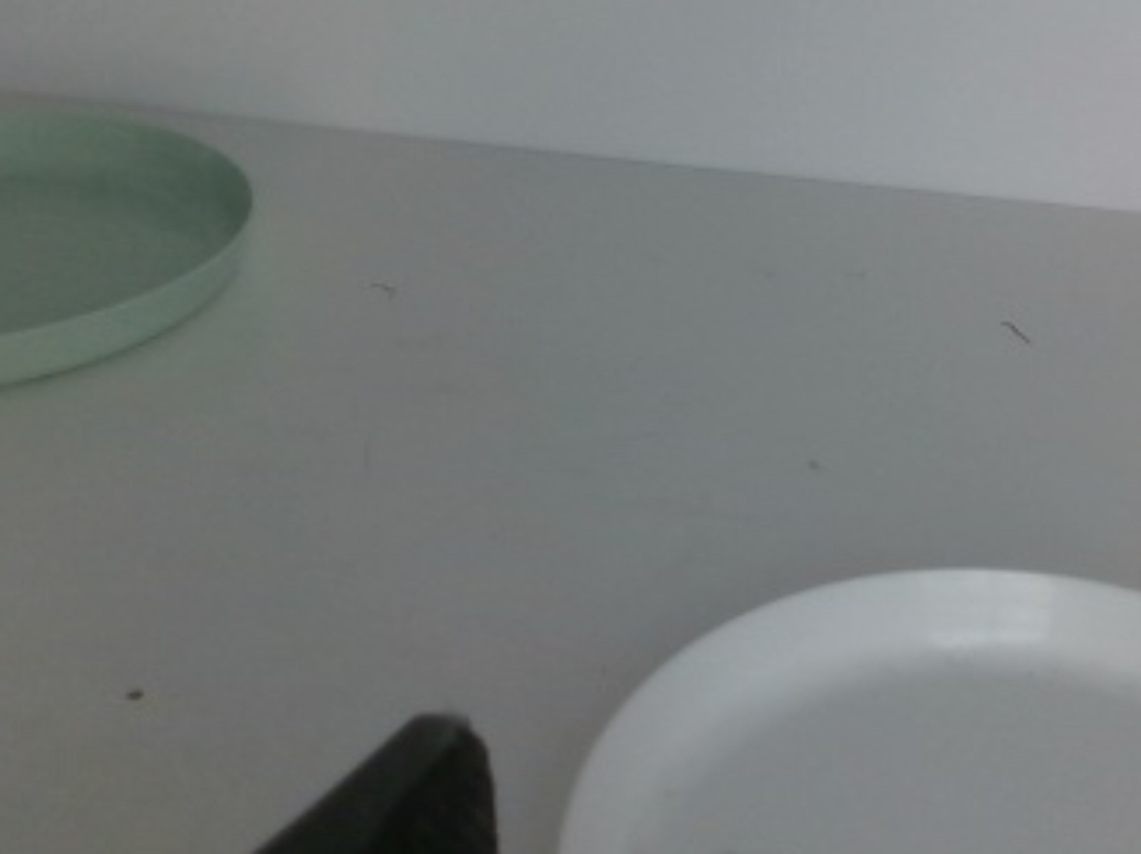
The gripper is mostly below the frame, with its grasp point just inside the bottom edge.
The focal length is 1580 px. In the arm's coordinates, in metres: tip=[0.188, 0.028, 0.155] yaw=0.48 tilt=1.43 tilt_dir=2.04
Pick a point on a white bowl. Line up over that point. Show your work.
White bowl: at (1016, 785)
Where the gripper would land: below the image
Offset right in the image ≈ 0.052 m
Offset up in the image ≈ 0.182 m
Image right, in the arm's axes = (cos(yaw), sin(yaw)) = (cos(0.48), sin(0.48)) = (0.887, 0.462)
Image up, in the arm's axes = (-sin(yaw), cos(yaw)) = (-0.462, 0.887)
Move = offset right × image right + offset up × image up = 0.052 × (0.887, 0.462) + 0.182 × (-0.462, 0.887) = (-0.038, 0.185) m
Goal = tip + move = (0.188, 0.028) + (-0.038, 0.185) = (0.150, 0.213) m
Length of the move = √((-0.038)² + 0.185²) = 0.189 m
Lined up before moving (within 0.02 m)? 0.189 ≥ 0.02, so no
